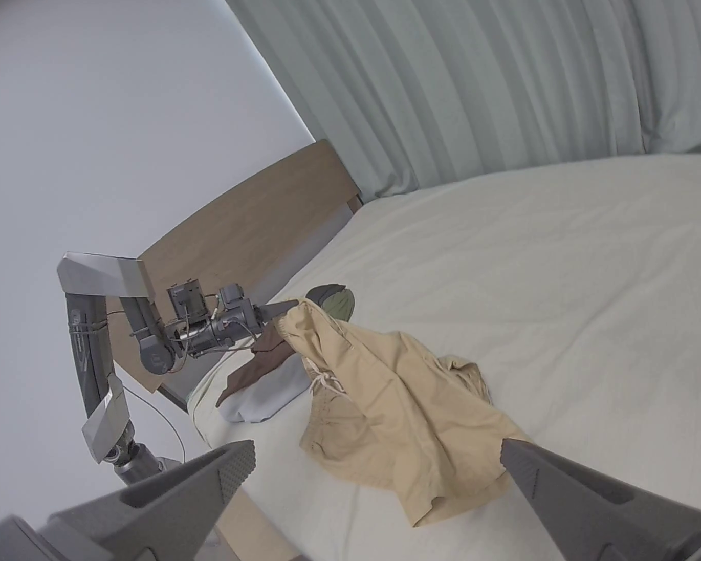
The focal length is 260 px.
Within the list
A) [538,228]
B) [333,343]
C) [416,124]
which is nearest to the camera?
[333,343]

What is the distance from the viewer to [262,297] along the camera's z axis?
1.219m

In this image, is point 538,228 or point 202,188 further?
point 202,188

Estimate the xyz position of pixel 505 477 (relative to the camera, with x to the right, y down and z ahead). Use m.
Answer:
(0.186, 0.237, 0.235)

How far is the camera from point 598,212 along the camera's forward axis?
531 mm

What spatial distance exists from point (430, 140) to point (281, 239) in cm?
88.5

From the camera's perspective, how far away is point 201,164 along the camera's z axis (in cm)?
112.0

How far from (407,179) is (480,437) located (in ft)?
4.589

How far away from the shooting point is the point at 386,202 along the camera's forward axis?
4.778ft

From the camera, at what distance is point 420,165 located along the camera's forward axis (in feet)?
4.388

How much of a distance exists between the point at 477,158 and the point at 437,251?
72.2 centimetres

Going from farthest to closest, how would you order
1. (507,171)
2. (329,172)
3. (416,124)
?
(329,172) → (416,124) → (507,171)

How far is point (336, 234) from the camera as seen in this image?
5.060ft

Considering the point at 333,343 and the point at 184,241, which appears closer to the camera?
the point at 333,343

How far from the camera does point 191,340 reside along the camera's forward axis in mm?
405

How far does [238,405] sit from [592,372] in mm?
759

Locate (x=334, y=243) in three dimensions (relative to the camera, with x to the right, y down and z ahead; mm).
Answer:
(-81, -183, 1317)

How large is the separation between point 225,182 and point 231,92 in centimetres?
52.4

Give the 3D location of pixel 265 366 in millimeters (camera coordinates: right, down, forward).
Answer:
(-236, 228, 688)

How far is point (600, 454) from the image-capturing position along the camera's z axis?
19.3 cm

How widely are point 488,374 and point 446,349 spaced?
0.337 feet

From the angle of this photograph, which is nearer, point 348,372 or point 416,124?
point 348,372

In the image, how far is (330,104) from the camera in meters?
1.312
